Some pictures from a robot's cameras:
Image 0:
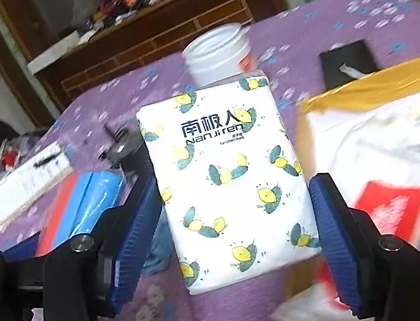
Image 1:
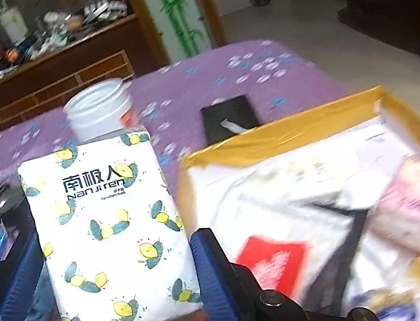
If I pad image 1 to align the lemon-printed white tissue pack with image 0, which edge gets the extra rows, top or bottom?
bottom

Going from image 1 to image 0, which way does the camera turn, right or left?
left

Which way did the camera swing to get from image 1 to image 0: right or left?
left

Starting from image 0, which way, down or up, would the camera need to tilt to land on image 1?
up

